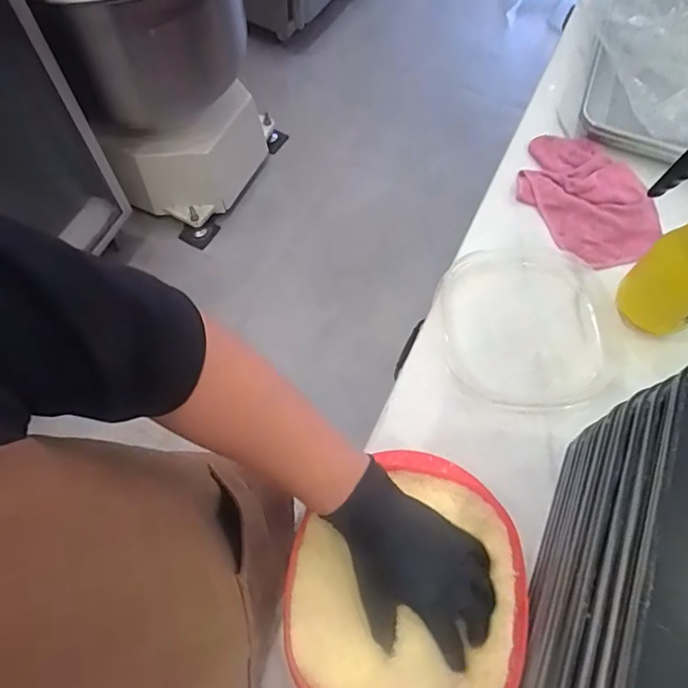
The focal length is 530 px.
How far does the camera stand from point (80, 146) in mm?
1530

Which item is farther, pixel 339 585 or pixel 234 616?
pixel 339 585

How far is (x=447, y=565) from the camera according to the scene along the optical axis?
436 millimetres

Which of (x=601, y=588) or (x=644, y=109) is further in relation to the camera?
(x=644, y=109)

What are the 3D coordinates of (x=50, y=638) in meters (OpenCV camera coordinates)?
(-0.115, 0.115, 0.205)

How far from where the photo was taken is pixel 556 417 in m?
0.62

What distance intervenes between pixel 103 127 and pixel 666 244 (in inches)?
63.17

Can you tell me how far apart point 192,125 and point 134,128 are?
0.18 metres

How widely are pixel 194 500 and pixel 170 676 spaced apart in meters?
0.19

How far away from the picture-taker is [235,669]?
363mm

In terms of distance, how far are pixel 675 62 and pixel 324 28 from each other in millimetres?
1964

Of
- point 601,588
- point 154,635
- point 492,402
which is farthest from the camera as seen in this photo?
point 492,402

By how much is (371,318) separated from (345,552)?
3.734ft

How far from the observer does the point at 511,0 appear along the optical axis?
7.891ft

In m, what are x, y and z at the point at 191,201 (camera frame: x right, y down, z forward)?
(-0.551, -0.517, 1.904)

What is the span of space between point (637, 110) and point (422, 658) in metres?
0.85

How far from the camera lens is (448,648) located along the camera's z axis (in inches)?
17.58

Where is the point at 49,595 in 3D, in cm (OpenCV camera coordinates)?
(-11.9, 10.1, 21.1)

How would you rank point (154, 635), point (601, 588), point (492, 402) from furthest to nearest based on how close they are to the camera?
point (492, 402)
point (601, 588)
point (154, 635)

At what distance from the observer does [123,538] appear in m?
0.28

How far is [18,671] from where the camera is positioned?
18.6 cm

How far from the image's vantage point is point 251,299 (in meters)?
2.10

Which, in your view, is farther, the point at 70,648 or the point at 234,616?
the point at 234,616
